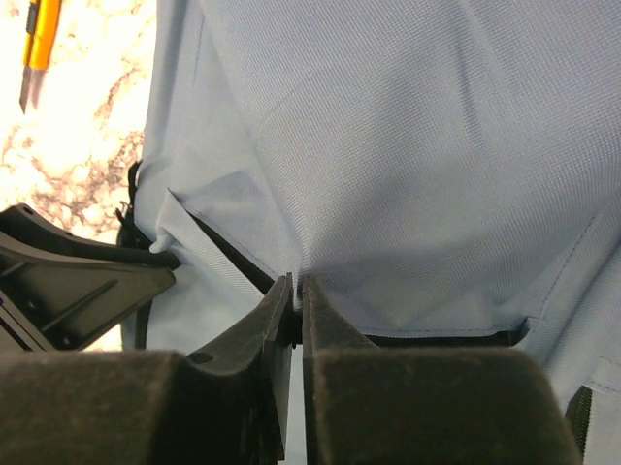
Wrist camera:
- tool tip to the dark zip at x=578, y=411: 15.6 cm
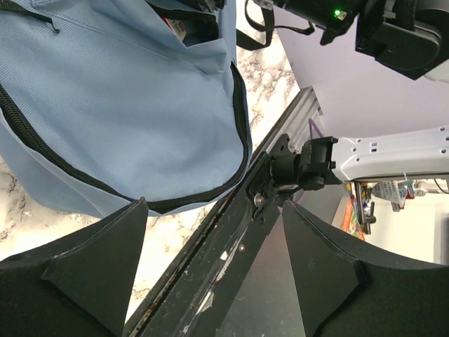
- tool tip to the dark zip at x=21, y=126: 14.6 cm
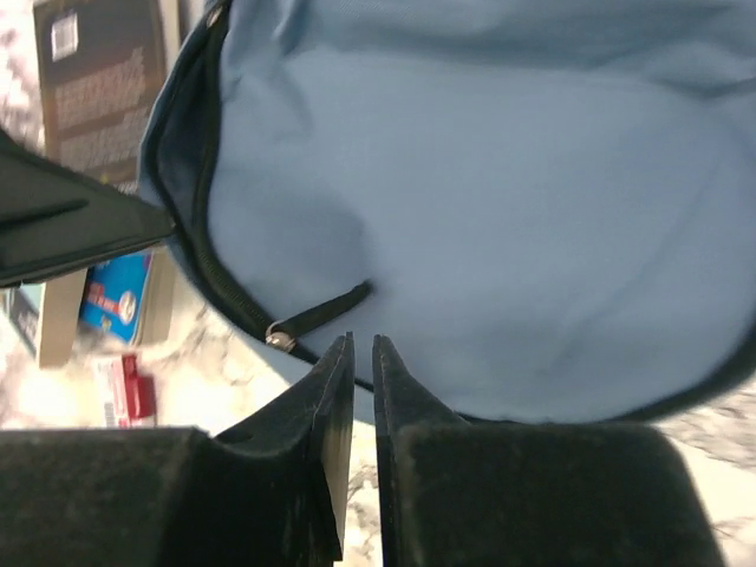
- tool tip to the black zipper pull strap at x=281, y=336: 8.2 cm
